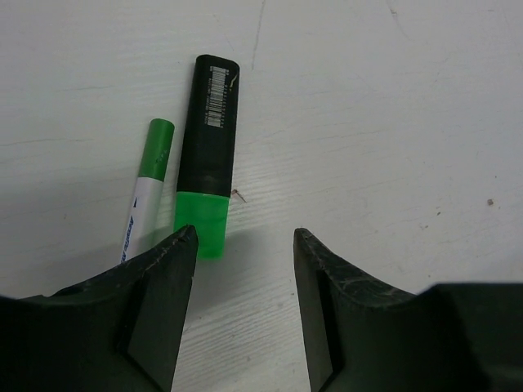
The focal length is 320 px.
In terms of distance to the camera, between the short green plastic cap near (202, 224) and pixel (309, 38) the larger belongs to pixel (309, 38).
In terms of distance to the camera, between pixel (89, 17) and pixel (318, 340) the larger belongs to pixel (89, 17).
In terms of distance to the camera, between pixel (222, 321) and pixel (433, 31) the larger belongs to pixel (433, 31).
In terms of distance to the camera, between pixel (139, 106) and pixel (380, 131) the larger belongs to pixel (380, 131).
